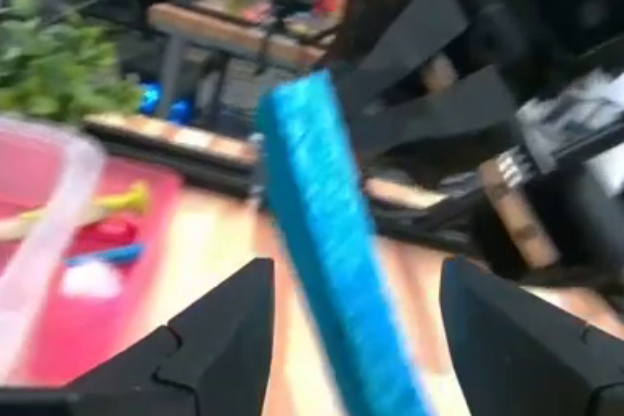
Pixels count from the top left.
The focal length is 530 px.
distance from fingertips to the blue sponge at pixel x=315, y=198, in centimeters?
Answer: 2.4 cm
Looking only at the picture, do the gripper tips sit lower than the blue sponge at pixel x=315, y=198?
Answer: yes
